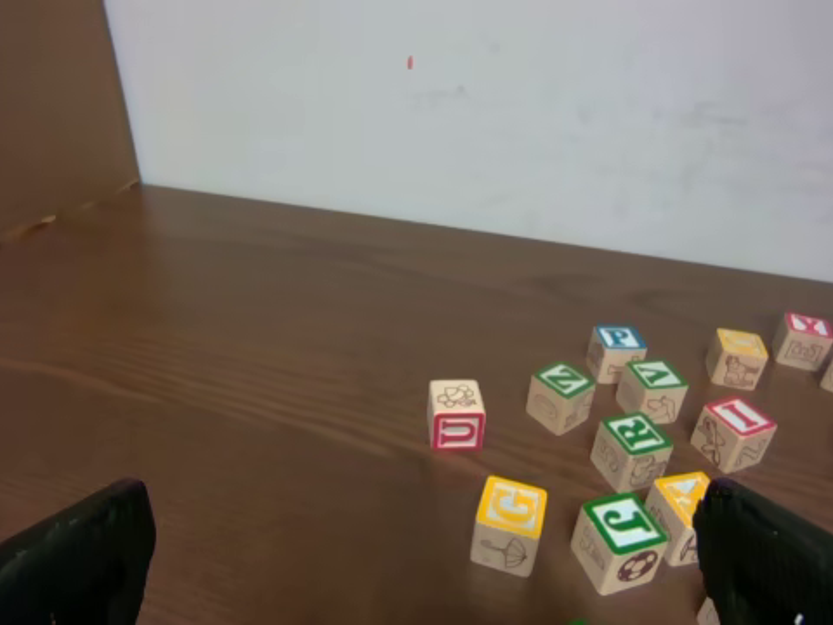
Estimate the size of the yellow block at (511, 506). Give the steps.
Actual span ≈ 3.0 cm
Opposite edges: (481, 498), (544, 515)
Span in pixels = sqrt((544 - 481)^2 + (515 - 498)^2) = 65 px
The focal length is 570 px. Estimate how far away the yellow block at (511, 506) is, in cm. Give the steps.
Distance from the camera = focal length * actual span / span in pixels = 570 * 3.0 / 65 = 26.3 cm
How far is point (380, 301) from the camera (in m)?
0.483
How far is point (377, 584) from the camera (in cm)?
26.1
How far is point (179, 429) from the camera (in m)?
0.340
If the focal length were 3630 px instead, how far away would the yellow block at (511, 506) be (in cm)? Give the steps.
Distance from the camera = focal length * actual span / span in pixels = 3630 * 3.0 / 65 = 167.5 cm
